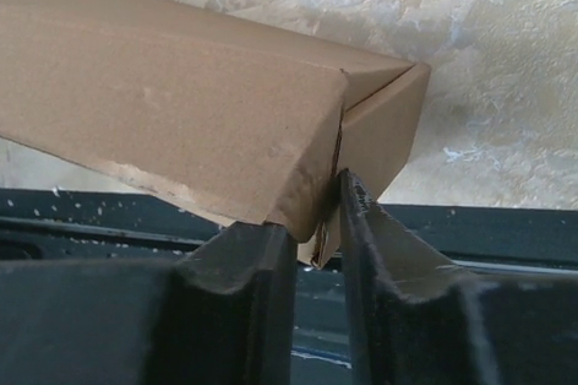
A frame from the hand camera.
In this picture, the box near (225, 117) is left of the gripper or right? -> left
